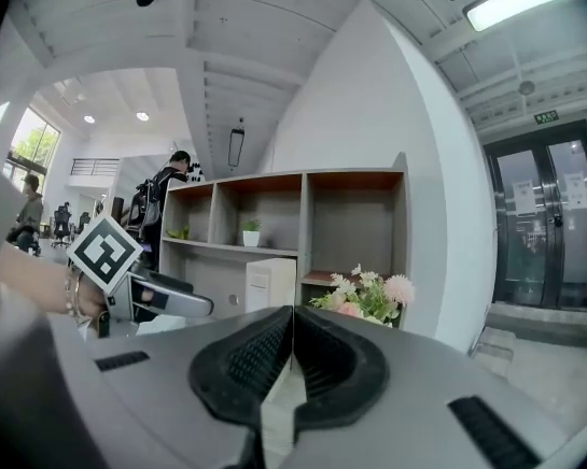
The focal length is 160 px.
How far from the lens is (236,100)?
175.2cm

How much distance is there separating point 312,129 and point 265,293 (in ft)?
4.11

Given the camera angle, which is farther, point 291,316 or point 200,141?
point 200,141

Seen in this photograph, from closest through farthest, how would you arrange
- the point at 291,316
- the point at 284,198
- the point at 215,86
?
the point at 291,316 → the point at 284,198 → the point at 215,86

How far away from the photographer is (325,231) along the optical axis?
0.51 m

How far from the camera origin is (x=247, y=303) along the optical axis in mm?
297

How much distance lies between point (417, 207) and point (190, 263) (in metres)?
0.94

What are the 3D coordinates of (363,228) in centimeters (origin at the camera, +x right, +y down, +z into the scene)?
(21.5, -1.8, 47.5)

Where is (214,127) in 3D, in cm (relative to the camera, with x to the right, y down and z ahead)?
(-133.6, -180.0, 227.5)

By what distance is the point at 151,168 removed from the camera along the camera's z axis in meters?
3.13

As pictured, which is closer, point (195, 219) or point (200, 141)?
point (195, 219)

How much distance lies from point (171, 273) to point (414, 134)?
1.10m

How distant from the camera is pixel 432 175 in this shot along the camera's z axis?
36.4 centimetres

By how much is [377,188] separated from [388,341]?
1.612ft

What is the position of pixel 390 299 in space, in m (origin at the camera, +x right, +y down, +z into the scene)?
(0.186, 0.127, 0.274)

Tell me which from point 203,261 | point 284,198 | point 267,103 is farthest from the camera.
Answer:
point 267,103

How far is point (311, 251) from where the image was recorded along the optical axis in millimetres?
512

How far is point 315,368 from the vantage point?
0.275 ft

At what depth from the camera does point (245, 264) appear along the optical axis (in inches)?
23.51

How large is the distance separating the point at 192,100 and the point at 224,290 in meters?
2.34

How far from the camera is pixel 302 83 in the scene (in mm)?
1308

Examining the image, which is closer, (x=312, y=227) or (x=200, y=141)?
(x=312, y=227)

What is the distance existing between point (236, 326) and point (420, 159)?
1.961 feet
